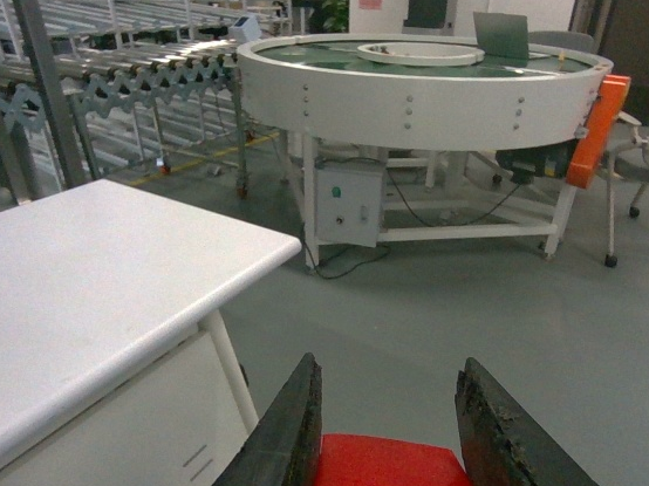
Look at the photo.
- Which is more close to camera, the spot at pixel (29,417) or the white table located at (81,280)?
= spot at pixel (29,417)
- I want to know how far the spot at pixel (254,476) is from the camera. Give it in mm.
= 65
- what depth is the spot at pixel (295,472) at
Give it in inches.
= 2.7
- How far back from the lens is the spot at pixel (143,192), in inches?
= 34.5
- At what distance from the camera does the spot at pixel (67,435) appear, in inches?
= 23.2
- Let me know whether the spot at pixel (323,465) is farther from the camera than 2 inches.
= yes
